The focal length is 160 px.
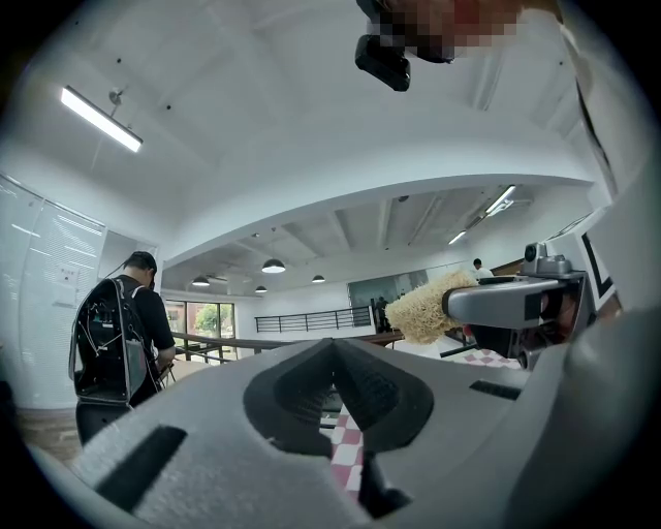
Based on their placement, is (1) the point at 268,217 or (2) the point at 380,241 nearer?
(1) the point at 268,217

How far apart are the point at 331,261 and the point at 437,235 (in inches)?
194.37

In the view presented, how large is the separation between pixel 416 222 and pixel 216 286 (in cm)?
765.8

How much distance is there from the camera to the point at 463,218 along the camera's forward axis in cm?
473.2

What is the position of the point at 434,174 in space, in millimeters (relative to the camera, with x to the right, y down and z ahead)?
(912, -777, 1121)

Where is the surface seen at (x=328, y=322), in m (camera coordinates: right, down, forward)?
(-0.074, 2.772, 6.850)

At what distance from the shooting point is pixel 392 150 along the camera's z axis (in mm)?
1277

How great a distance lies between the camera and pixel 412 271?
656.1 cm

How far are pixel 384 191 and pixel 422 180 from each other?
1.154 ft

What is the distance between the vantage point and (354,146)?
1.401m

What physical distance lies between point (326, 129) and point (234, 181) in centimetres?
139.0

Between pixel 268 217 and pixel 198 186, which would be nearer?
pixel 268 217

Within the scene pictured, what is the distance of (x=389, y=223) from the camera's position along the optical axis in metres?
5.109

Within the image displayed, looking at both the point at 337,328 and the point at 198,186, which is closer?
the point at 198,186

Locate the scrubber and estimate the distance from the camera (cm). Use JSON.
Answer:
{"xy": [426, 306], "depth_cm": 11.8}

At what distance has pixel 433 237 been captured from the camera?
20.164ft

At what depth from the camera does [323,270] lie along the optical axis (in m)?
7.277

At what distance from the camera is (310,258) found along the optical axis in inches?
278.81
